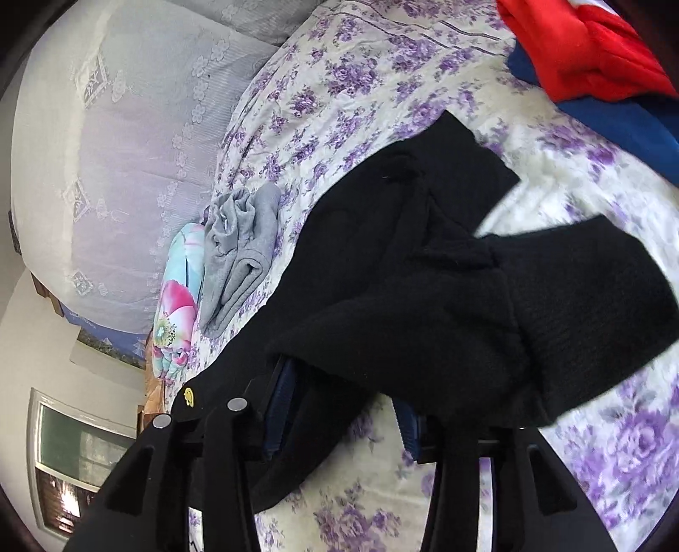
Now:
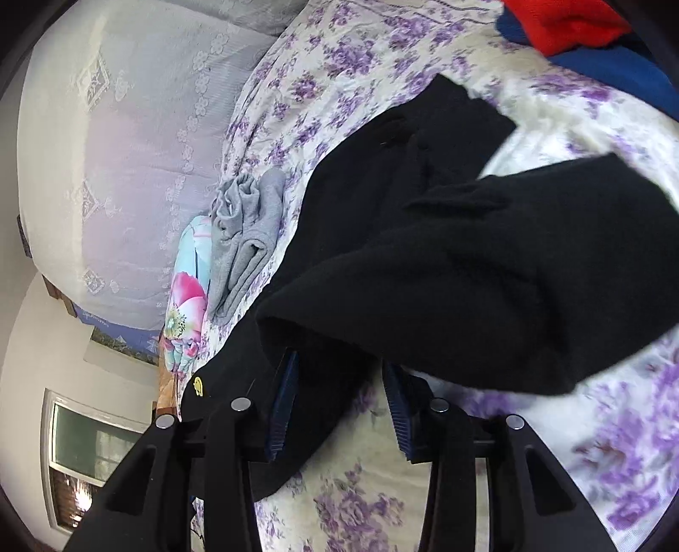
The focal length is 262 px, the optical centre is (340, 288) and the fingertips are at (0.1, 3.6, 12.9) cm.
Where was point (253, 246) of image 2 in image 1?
[248, 265]
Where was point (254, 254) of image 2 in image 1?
[249, 273]
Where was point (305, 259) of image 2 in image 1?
[305, 289]
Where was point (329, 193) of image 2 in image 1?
[331, 227]
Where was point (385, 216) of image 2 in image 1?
[387, 258]
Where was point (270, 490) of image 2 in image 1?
[269, 504]
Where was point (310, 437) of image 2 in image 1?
[309, 457]
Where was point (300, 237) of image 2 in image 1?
[298, 262]
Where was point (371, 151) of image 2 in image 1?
[374, 185]
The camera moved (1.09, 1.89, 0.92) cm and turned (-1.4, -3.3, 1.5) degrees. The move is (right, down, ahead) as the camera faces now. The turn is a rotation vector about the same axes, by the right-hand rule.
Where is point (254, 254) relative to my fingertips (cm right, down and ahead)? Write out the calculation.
Same point in image 1: (249, 273)
Lens distortion: small
With the camera's turn undone = (249, 273) rotated by (1.4, 3.3, -1.5) degrees = (265, 269)
Disparity in y = 269 - 254 = 15 px
Pixels from centre = 269 - 288 = -19 px
Depth = (focal length × move down - pixels from centre × move ahead) / disparity = (262 × 1.89 - (-19) × 0.92) / 15 = (495.18 - (-17.48)) / 15 = 512.66 / 15 = 34.2 cm
Right of the camera ≈ -11.7 cm
Down from the camera ≈ -4.6 cm
Offset = (right, down, depth) - fingertips = (-11.7, -4.6, 34.2) - (0.1, 3.6, 12.9) = (-11.8, -8.2, 21.3) cm
Between the fingers? no
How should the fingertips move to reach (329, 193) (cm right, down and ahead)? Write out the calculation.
Same point in image 1: (331, 227)
Lens distortion: too large to triangulate
Depth ≈ 18.2 cm
Right of the camera ≈ -0.8 cm
Down from the camera ≈ -6.9 cm
Offset = (right, down, depth) - fingertips = (-0.8, -6.9, 18.2) - (0.1, 3.6, 12.9) = (-0.9, -10.5, 5.3) cm
Between the fingers? no
